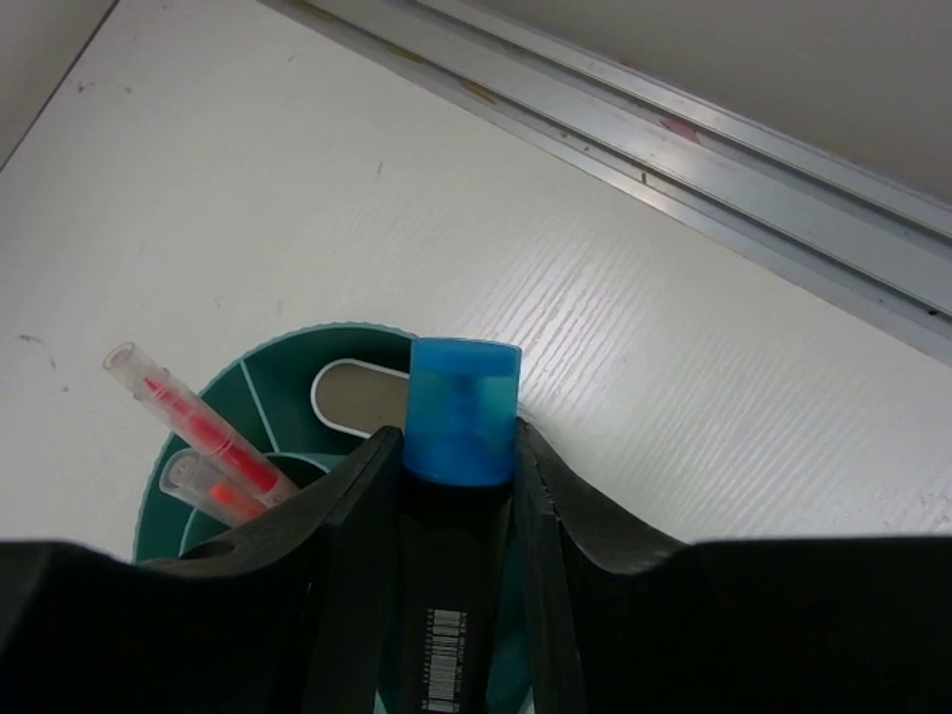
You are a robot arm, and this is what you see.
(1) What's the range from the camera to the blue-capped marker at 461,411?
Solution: approximately 0.132 metres
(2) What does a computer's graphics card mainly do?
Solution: Renders images for the display.
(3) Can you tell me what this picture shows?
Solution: A dark two-fingered gripper holds a blue-capped item with a barcode over a green divided holder containing clear-capped pens, on a pale surface beside a metal track.
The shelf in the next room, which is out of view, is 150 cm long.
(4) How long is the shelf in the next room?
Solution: The shelf in the next room is 150 cm long.
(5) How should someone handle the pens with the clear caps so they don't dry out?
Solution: Keep their caps firmly on.
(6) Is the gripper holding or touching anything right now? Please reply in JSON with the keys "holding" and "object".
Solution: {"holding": true, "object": "black marker with a translucent blue cap"}
